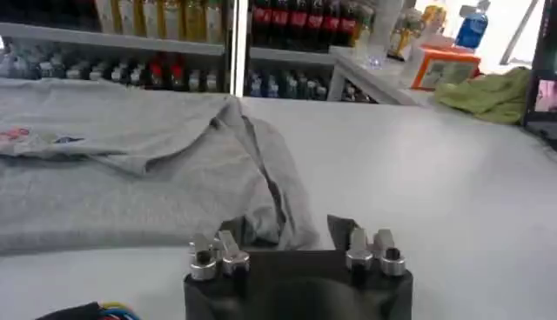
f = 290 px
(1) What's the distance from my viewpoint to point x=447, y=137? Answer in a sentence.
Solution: I'd say 0.448 m.
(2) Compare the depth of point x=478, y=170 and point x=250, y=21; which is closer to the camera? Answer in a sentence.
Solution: Pretty sure it's point x=478, y=170.
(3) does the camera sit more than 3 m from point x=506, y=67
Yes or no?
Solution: No.
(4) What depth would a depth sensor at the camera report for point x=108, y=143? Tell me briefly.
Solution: About 0.297 m.
